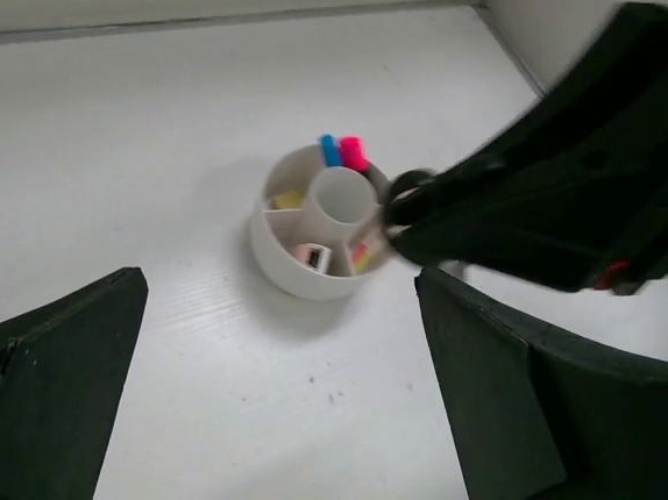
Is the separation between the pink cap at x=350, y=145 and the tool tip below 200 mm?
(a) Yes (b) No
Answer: (b) No
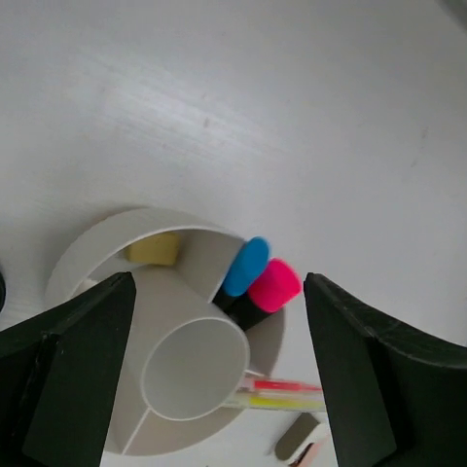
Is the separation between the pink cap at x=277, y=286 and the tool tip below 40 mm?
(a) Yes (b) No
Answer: (b) No
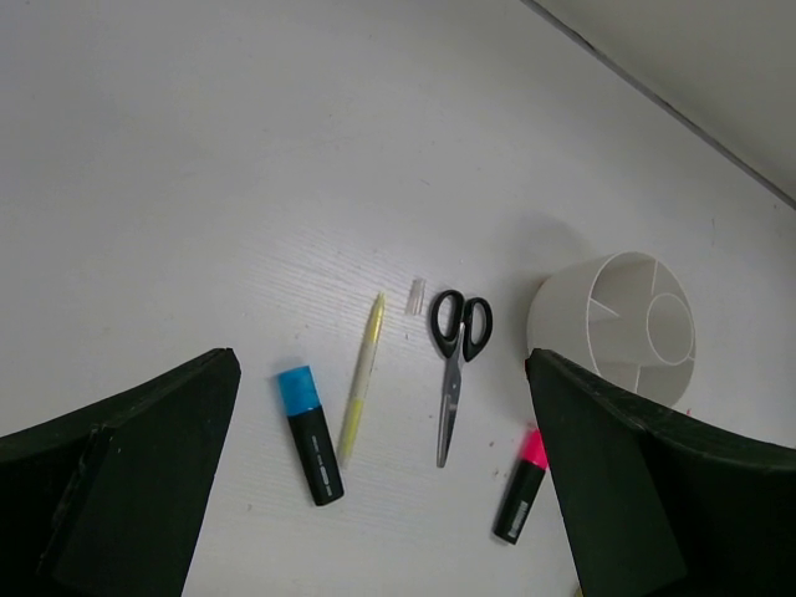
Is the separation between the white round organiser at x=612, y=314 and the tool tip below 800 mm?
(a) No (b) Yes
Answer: (b) Yes
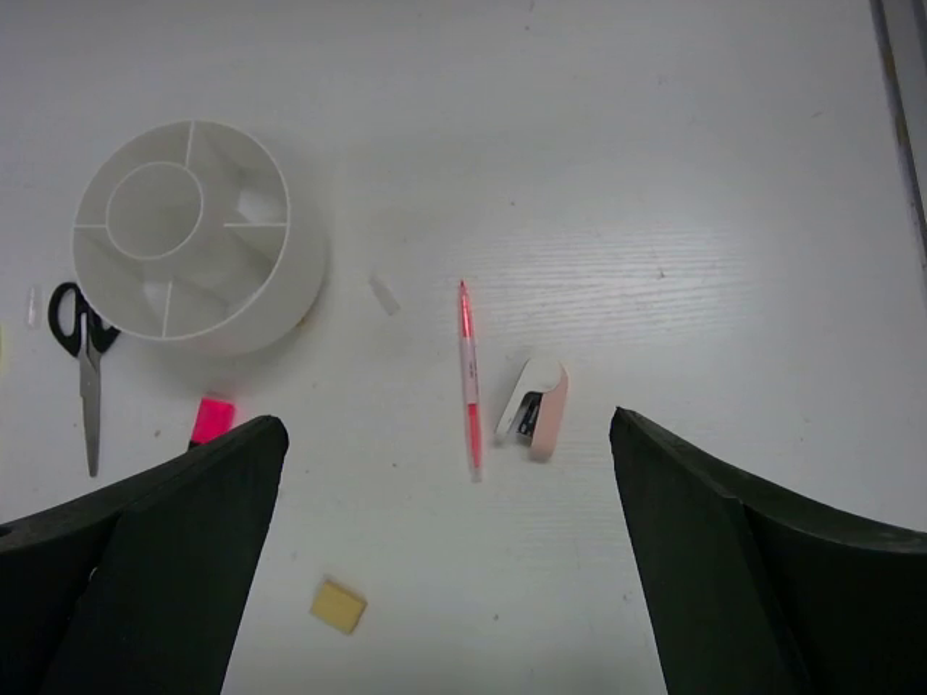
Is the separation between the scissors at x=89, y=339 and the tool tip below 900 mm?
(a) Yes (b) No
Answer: (a) Yes
